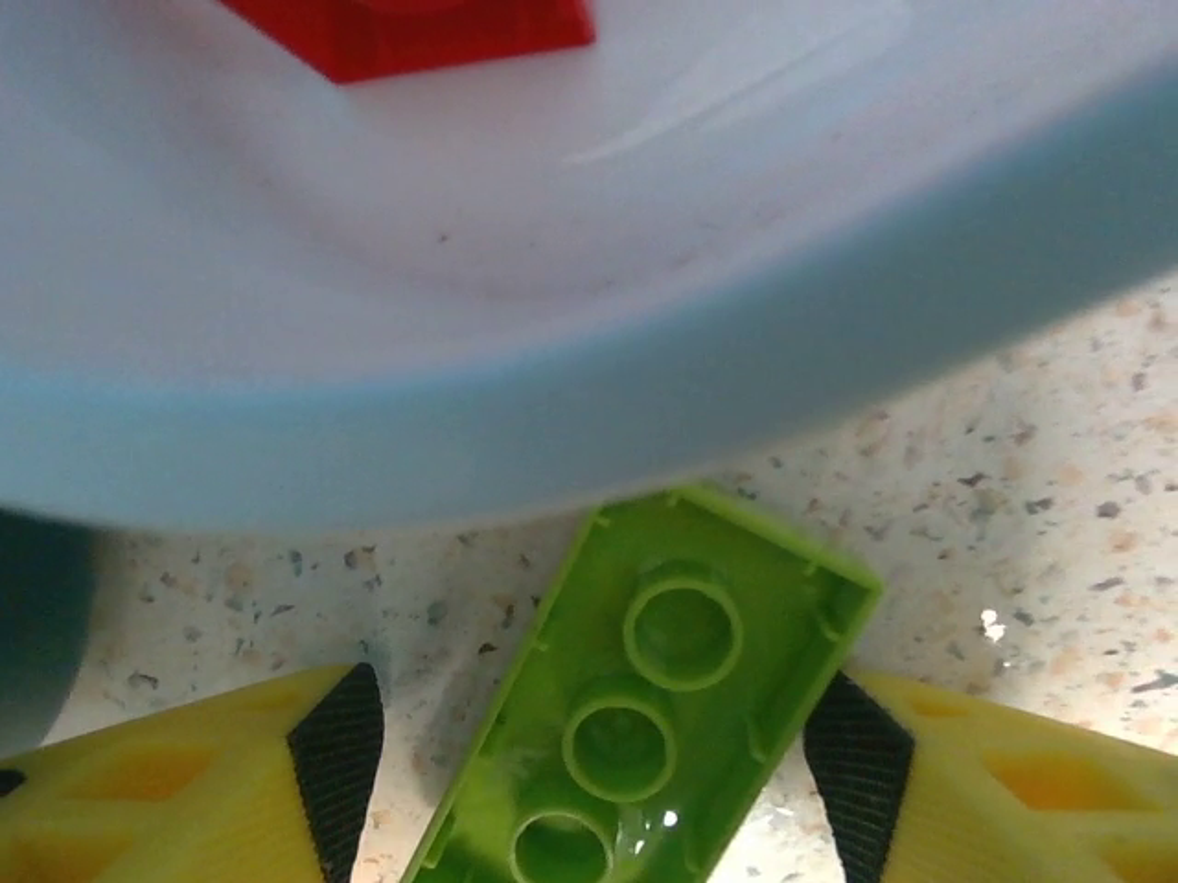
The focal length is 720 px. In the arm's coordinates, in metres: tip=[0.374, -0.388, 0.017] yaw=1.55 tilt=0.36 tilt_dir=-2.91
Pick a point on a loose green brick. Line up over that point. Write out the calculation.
Loose green brick: at (645, 718)
Going straight down, the gripper lands at: (598, 703)
Offset right in the image ≈ 0.006 m
Offset up in the image ≈ 0.002 m
Image right, in the arm's axes = (cos(yaw), sin(yaw)) = (cos(1.55), sin(1.55)) = (0.021, 1.000)
Image up, in the arm's axes = (-sin(yaw), cos(yaw)) = (-1.000, 0.021)
Move = offset right · image right + offset up · image up = 0.006 · (0.021, 1.000) + 0.002 · (-1.000, 0.021) = (-0.002, 0.006) m
Target = tip + move = (0.374, -0.388) + (-0.002, 0.006) = (0.372, -0.382) m
Length of the move = √((-0.002)² + 0.006²) = 0.006 m
Lined up before the move (within 0.02 m)? 0.006 < 0.02, so yes
